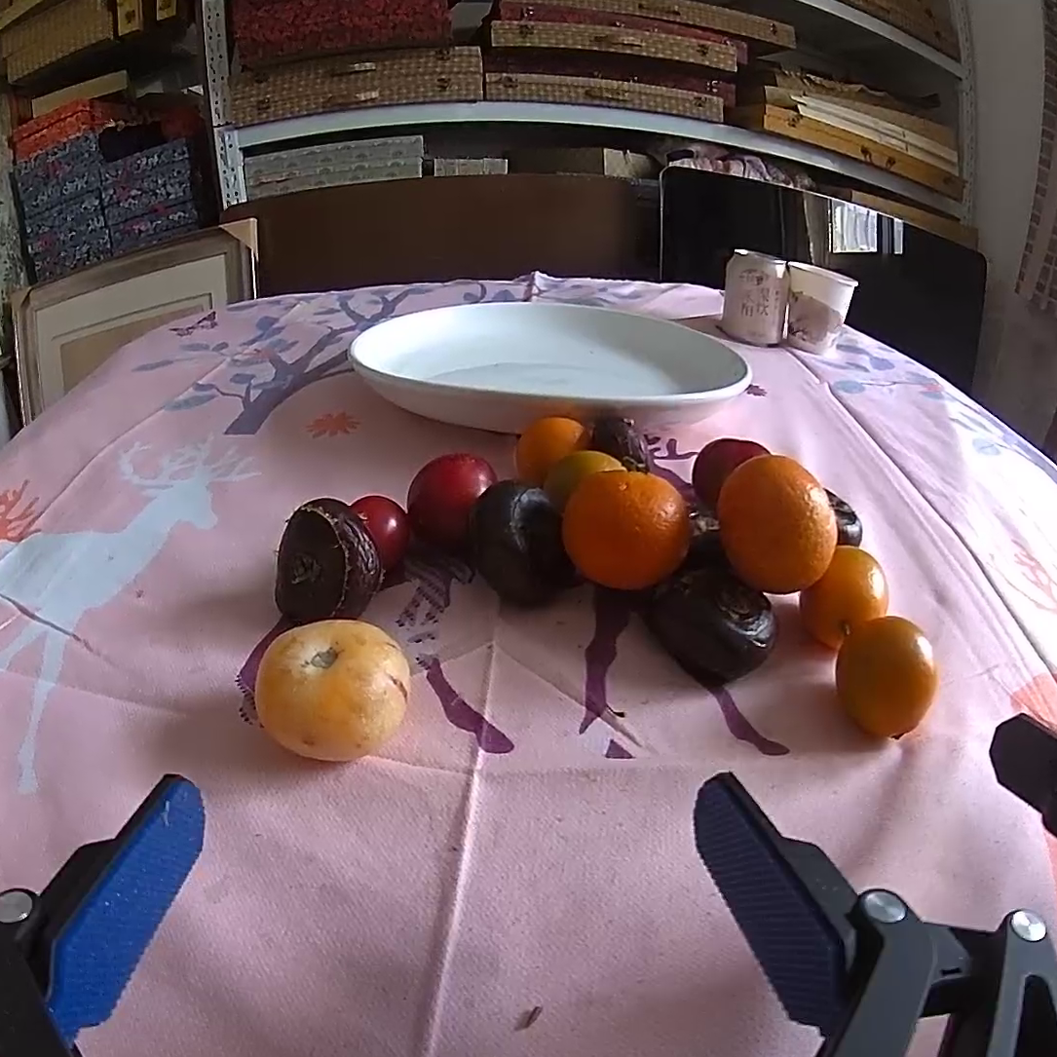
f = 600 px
<question>In a re-render with exponential distance fog, which would show weaker contrast, the yellow fruit at <334, 682> or the white paper cup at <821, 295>?
A) the white paper cup
B) the yellow fruit</question>
<answer>A</answer>
<question>Which half of a non-mirrored copy of this photo contains the white paper cup, left or right?
A) right
B) left</question>
<answer>A</answer>
<question>If paper is unrolled rightward across the image from beyond both, which of the white paper cup or the yellow fruit at <334, 682> vanishes under it first?
A) the yellow fruit
B) the white paper cup</question>
<answer>A</answer>
<question>If the arm drove the camera straight at either of the white paper cup or the yellow fruit at <334, 682> at the same speed, which would leave less time to stop before impact?
A) the yellow fruit
B) the white paper cup</question>
<answer>A</answer>
